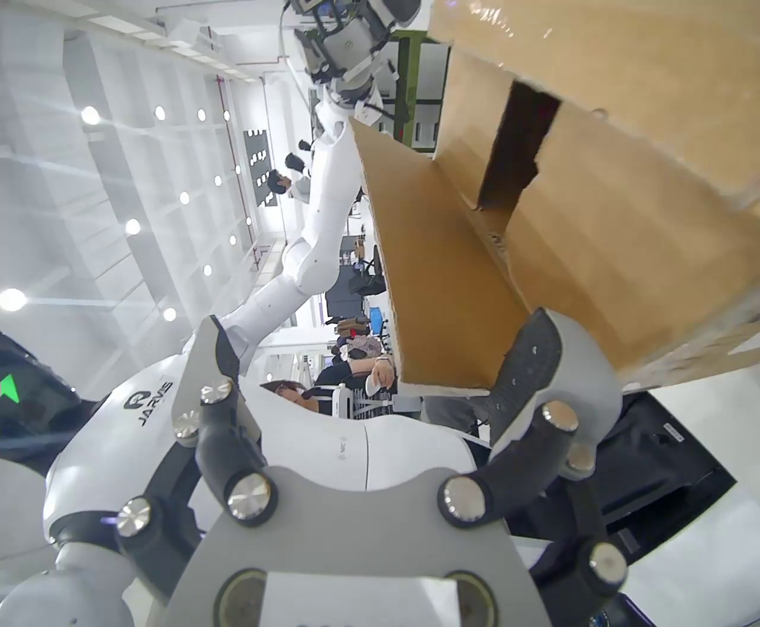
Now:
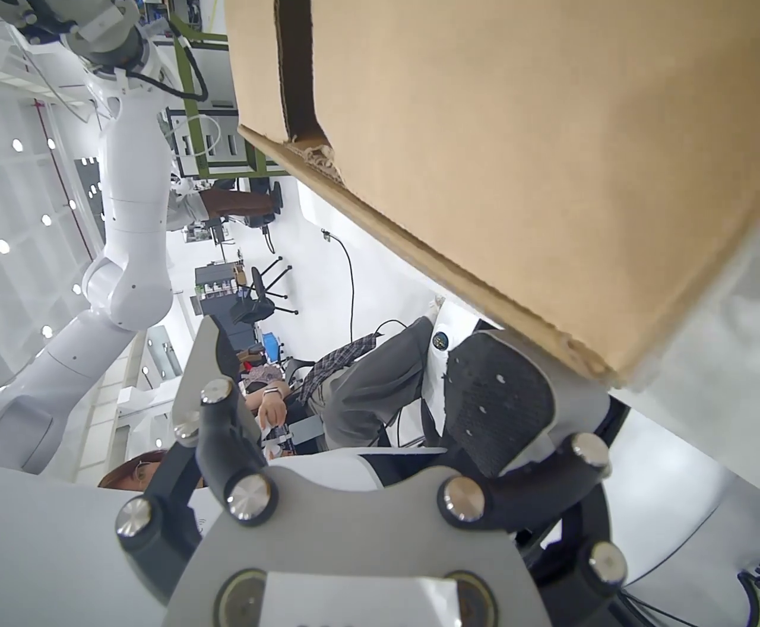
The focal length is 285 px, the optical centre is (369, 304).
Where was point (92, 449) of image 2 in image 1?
hidden
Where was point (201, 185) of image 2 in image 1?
hidden
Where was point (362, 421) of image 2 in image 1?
[457, 408]
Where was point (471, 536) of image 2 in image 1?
on the gripper
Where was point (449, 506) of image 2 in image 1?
on the gripper
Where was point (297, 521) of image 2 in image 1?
on the gripper
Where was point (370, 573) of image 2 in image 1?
on the gripper
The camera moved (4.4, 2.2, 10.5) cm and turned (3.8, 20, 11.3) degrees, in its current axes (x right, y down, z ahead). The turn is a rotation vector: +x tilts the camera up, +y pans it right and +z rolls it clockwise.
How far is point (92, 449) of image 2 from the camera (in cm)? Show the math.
Match in image 1: hidden, so can't triangulate
Estimated depth ≈ 375.4 cm
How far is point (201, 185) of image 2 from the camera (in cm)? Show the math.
Match in image 1: hidden, so can't triangulate
Estimated depth ≈ 270.9 cm
